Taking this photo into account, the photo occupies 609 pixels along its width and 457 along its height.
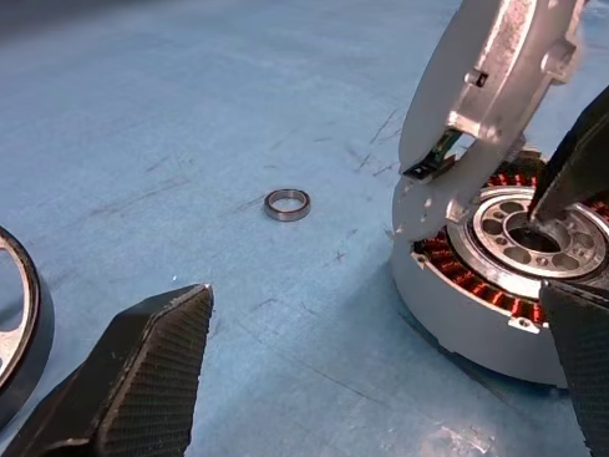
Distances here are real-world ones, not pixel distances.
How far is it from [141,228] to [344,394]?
0.371 ft

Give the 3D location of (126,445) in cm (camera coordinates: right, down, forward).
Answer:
(-2.4, 2.9, 6.6)

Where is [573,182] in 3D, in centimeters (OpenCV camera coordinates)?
(8.6, -1.5, 15.2)

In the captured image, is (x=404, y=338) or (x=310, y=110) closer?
(x=404, y=338)

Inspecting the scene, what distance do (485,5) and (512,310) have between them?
8.1 centimetres

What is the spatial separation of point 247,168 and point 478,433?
0.161 meters

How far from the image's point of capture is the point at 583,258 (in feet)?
0.492

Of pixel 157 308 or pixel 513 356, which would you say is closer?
pixel 157 308

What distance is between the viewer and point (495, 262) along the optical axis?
147 mm

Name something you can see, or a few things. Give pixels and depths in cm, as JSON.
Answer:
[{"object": "lid", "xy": [502, 45], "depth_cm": 11.1}]

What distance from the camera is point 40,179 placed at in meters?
0.237

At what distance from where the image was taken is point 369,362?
0.151m

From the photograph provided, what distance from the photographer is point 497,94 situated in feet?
0.373

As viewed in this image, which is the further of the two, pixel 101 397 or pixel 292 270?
pixel 292 270

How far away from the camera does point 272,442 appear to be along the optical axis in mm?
131

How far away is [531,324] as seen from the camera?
12.9 centimetres

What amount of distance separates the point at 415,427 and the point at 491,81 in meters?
0.094

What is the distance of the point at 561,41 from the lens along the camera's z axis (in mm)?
101
